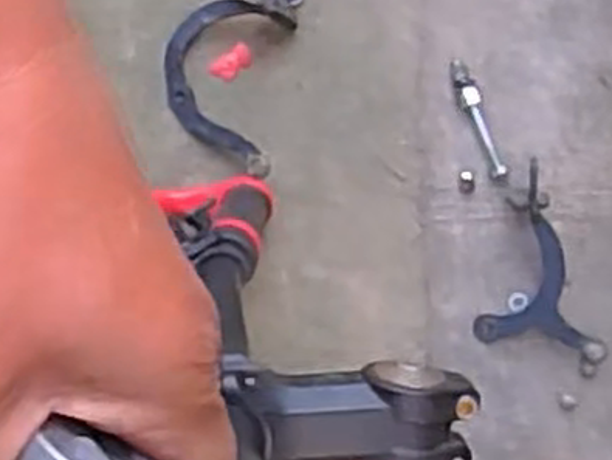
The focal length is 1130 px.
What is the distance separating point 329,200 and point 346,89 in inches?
2.87

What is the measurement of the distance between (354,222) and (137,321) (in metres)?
0.464

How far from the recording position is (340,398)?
430 millimetres

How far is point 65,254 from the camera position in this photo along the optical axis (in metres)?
0.246

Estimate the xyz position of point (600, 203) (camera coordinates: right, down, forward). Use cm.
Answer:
(18.6, -1.7, 71.4)

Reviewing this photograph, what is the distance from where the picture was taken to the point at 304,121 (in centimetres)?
71.7

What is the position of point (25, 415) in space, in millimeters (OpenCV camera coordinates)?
(-63, 41, 255)

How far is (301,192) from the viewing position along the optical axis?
711 mm

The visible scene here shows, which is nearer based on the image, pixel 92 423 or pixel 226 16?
pixel 92 423

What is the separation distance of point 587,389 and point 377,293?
0.141 meters

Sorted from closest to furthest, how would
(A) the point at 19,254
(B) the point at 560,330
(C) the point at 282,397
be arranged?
(A) the point at 19,254 → (C) the point at 282,397 → (B) the point at 560,330

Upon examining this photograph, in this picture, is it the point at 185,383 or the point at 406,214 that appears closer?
the point at 185,383

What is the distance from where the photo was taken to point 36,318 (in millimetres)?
247

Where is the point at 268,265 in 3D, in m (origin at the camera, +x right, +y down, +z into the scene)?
(-0.023, 0.022, 0.706)

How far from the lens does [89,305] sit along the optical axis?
250 millimetres

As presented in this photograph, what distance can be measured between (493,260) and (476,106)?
3.91 inches

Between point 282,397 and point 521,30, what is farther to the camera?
point 521,30

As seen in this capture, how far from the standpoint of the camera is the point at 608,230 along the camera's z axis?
710 millimetres

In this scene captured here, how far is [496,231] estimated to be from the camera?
712 millimetres

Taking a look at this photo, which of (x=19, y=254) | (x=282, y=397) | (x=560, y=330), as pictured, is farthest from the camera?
(x=560, y=330)

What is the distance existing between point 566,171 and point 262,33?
214 millimetres

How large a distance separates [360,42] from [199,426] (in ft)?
1.595

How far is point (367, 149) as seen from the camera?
71.6cm
